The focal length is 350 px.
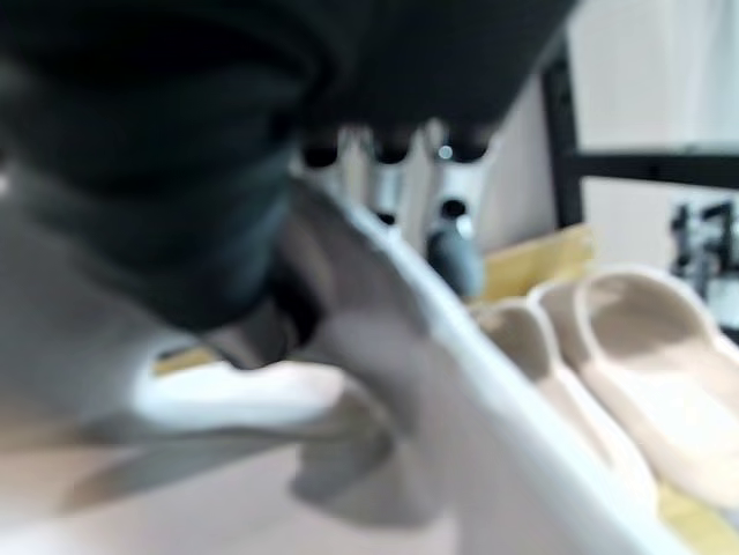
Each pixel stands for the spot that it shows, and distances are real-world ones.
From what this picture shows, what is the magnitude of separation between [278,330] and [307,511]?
0.172 feet

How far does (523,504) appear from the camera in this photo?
2.54 inches

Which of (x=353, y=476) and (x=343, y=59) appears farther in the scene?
(x=353, y=476)

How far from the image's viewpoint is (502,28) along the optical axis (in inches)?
2.40

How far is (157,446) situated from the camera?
0.110m

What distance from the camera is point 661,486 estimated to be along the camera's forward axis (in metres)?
0.174

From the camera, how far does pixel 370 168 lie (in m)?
0.140

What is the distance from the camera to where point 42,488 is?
97 millimetres

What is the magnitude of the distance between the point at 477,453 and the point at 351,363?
46 mm

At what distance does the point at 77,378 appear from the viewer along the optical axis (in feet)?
0.314

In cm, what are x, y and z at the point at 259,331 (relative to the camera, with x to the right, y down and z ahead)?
(-2.7, 1.2, 8.9)

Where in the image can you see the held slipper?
[394, 348]

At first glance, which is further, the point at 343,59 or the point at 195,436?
the point at 195,436

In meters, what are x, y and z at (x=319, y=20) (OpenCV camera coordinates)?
(-0.006, -0.033, 0.044)

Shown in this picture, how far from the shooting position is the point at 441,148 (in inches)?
4.68

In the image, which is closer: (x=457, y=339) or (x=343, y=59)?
(x=343, y=59)

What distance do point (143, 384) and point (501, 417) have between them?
4.17 inches

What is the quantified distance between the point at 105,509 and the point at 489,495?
106mm
